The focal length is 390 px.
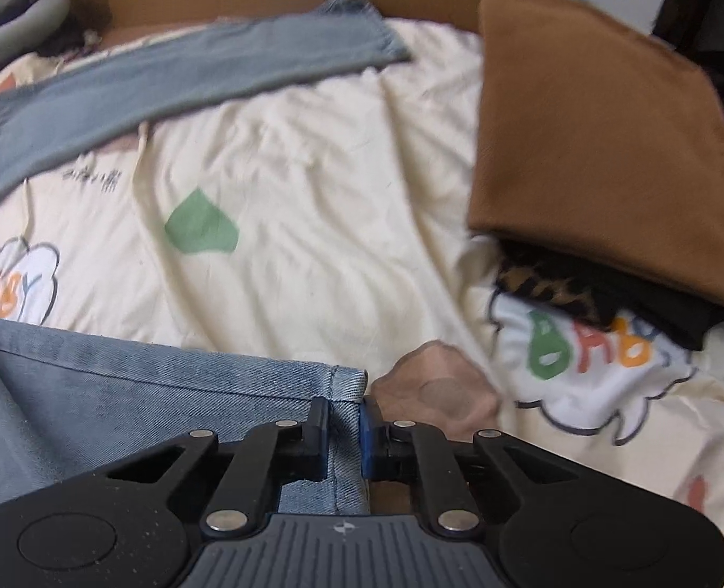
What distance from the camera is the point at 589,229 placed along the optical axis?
0.207 m

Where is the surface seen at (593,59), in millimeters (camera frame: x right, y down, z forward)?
(177, -182, 224)

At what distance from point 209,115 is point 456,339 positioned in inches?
12.50

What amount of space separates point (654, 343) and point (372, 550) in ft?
0.878

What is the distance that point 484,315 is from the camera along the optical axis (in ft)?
0.766

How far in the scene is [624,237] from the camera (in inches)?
8.01

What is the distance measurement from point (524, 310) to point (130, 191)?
32.2cm

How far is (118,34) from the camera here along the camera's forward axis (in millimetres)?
562

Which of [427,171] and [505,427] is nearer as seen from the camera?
[505,427]

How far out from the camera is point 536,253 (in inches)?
9.44

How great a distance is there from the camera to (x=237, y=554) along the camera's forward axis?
0.046 metres

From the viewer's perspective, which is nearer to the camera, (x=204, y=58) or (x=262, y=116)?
(x=262, y=116)

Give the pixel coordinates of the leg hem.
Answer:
(347,393)

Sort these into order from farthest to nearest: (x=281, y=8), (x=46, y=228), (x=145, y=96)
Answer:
(x=281, y=8)
(x=145, y=96)
(x=46, y=228)

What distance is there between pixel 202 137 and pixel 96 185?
0.118 meters

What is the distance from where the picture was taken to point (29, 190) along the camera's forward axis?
0.320 metres

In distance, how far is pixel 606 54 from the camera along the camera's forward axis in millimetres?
227

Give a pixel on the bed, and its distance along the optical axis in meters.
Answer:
(328, 208), 0.279 meters

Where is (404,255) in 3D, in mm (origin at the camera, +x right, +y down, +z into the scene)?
(27, -25, 249)
